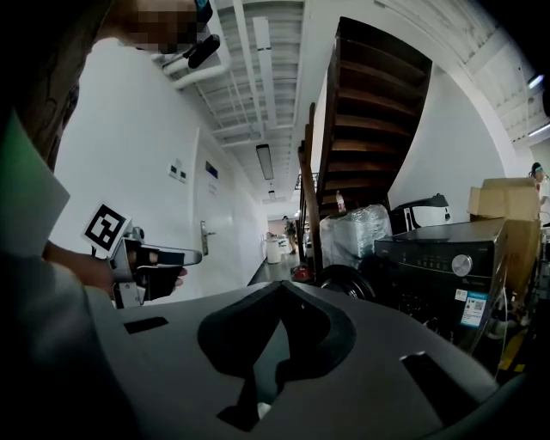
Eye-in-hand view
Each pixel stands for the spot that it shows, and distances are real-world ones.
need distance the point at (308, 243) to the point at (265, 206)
2.90 m.
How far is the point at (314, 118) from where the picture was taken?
1.37 m.
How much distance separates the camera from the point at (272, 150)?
2.40 m.
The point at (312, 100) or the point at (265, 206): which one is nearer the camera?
The point at (312, 100).
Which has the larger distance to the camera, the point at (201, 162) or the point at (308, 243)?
The point at (308, 243).
